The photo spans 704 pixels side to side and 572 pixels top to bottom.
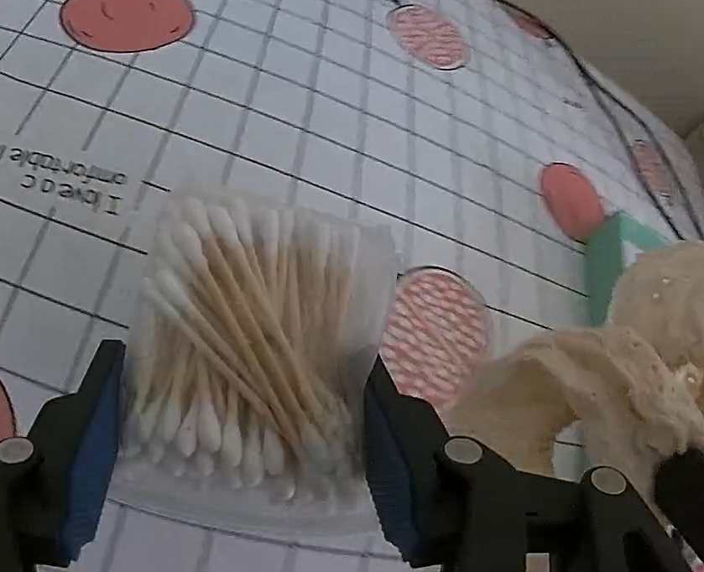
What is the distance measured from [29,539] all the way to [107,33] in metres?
0.23

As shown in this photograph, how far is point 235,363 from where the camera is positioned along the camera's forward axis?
10.7 centimetres

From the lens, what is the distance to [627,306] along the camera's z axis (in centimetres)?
14.2

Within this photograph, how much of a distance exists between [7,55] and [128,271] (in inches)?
4.78

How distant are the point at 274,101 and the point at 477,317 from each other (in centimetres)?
14.0

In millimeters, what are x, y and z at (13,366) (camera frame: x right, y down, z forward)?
(-107, 29, 140)

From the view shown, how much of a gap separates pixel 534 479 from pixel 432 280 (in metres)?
0.15

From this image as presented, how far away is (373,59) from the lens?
0.920 ft

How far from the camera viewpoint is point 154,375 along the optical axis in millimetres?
103

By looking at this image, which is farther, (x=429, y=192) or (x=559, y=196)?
(x=559, y=196)

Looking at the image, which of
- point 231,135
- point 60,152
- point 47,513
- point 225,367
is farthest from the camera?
point 231,135

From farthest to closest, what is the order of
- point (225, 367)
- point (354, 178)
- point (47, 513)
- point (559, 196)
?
1. point (559, 196)
2. point (354, 178)
3. point (225, 367)
4. point (47, 513)

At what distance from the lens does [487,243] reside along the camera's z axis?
261 millimetres

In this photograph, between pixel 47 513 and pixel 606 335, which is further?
pixel 606 335

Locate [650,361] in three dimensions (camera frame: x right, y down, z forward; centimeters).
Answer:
(8.3, 2.3, 12.3)

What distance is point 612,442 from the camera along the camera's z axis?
126 millimetres

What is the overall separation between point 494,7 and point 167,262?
15.88 inches

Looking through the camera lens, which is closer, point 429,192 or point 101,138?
point 101,138

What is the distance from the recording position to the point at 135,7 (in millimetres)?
218

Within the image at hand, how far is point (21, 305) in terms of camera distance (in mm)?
147

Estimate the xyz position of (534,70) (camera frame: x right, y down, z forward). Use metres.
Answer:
(0.155, -0.165, 0.373)

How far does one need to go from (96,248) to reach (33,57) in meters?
0.10

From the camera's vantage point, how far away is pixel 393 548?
178 millimetres
